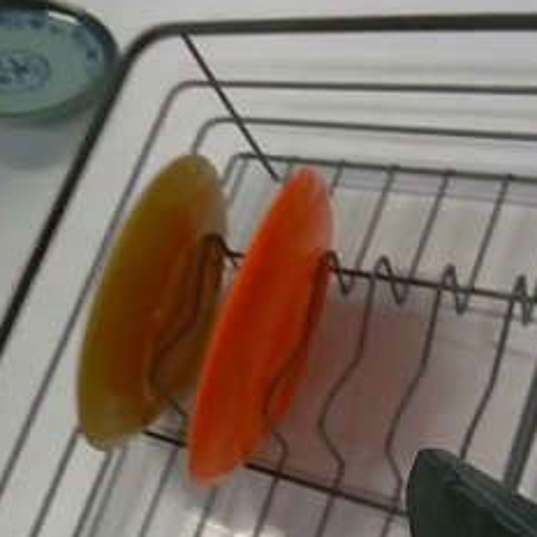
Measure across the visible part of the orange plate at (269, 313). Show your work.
Real span ~ 13.6 cm
Opposite edges: (214, 483), (316, 178)
Apparent span = sqrt((316 - 214)**2 + (483 - 178)**2) = 322 px
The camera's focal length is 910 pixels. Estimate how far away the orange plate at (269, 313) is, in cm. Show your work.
Depth = focal length * real span / apparent span = 910 * 13.6 / 322 = 38.4 cm
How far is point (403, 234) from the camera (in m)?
0.473
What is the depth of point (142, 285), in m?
0.391
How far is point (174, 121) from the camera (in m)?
0.596
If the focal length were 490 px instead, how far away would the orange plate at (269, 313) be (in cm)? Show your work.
Depth = focal length * real span / apparent span = 490 * 13.6 / 322 = 20.7 cm
